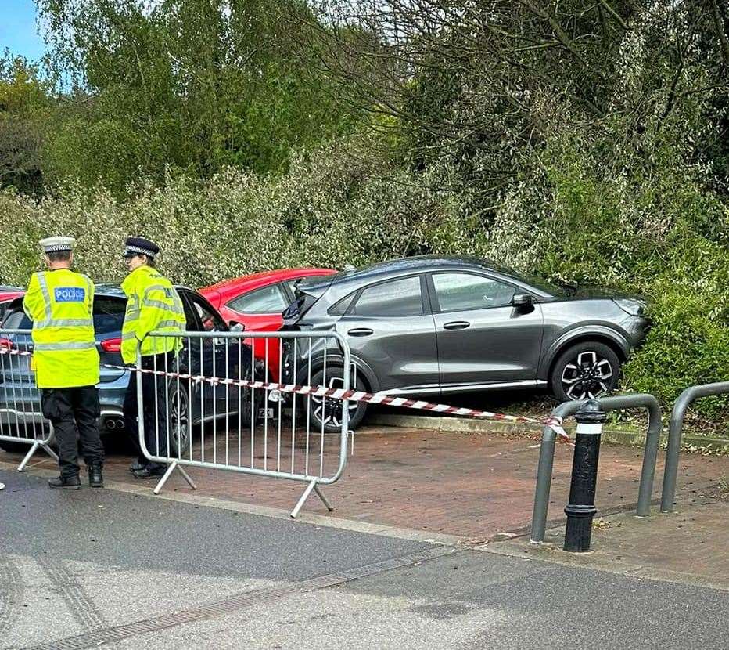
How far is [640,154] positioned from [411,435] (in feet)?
20.6

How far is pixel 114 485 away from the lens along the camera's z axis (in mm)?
9125

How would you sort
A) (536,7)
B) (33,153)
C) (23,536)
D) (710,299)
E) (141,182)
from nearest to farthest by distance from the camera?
(23,536) → (710,299) → (536,7) → (141,182) → (33,153)

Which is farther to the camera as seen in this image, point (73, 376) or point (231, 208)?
point (231, 208)

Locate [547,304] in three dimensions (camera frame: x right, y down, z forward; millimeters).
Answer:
(1949, -220, 11703)

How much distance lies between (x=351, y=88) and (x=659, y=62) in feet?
16.7

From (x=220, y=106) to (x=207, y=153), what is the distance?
4.27 feet

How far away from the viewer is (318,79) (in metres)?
19.5

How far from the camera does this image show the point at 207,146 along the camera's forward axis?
29.9 meters

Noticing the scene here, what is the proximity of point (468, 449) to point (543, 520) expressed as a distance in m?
3.79

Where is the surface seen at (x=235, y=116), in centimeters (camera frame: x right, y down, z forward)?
(-346, -557, 2944)

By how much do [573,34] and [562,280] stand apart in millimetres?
5442

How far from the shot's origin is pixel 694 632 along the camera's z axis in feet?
16.8

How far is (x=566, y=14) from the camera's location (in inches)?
659

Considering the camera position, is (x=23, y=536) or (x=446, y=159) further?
(x=446, y=159)

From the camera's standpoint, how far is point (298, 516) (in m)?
7.78

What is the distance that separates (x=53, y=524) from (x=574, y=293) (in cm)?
655

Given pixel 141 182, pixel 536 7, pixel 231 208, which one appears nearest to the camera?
pixel 536 7

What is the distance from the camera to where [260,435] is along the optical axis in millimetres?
9031

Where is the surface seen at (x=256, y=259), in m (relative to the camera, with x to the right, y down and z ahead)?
(-1.90, -1.14, 19.27)

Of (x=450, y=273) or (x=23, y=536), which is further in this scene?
(x=450, y=273)

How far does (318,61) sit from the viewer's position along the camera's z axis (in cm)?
1853

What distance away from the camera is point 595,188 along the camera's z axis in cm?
1455
